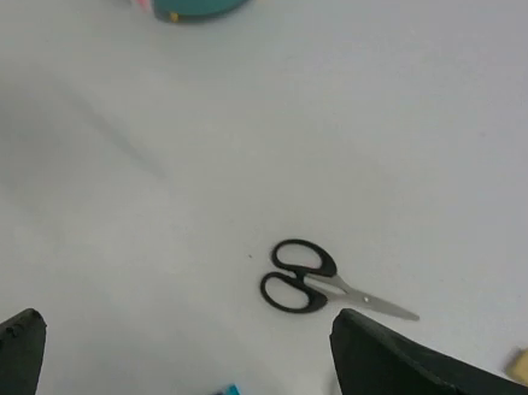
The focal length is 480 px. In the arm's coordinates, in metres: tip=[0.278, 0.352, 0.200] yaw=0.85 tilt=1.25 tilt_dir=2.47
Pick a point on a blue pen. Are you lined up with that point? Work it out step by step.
Blue pen: pixel (229, 394)
Spot straight below the gripper: (238, 393)
Error right in the picture ~ -0.006 m
Error up in the picture ~ -0.001 m
Picture right, in the arm's axes = (cos(yaw), sin(yaw)) = (cos(0.85), sin(0.85)) = (0.660, 0.751)
Picture up, in the arm's axes = (-sin(yaw), cos(yaw)) = (-0.751, 0.660)
Move = error right * picture right + error up * picture up = -0.006 * (0.660, 0.751) + (-0.001) * (-0.751, 0.660) = (-0.003, -0.005) m
Goal = tip + move = (0.278, 0.352) + (-0.003, -0.005) = (0.275, 0.347) m
Length of the move = sqrt((-0.003)**2 + (-0.005)**2) = 0.006 m
Lined up (within 0.02 m)? 0.006 < 0.02, so yes
